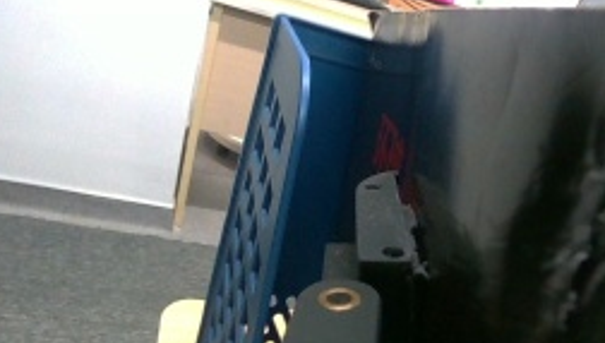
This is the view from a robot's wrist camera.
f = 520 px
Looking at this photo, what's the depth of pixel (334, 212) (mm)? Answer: Somewhere near 242 millimetres.
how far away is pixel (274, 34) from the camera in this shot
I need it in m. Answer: Its depth is about 0.202 metres.
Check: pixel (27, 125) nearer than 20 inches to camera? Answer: No.
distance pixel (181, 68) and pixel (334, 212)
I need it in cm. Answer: roughly 121.2 centimetres
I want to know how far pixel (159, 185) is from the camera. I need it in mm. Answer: Somewhere near 1527 millimetres.
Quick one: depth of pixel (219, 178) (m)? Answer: Depth: 1.936 metres.
